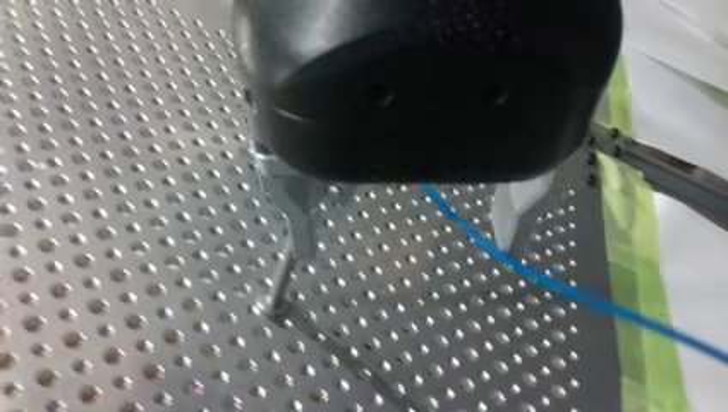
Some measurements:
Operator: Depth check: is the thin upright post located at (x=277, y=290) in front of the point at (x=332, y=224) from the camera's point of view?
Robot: Yes
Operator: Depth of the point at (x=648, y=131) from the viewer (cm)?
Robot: 55.5 cm
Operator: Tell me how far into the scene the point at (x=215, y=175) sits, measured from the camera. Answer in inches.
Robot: 13.5 in
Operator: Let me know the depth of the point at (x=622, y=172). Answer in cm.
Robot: 48.6 cm
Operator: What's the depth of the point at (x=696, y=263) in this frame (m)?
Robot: 0.442 m
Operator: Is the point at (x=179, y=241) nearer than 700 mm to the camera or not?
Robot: Yes
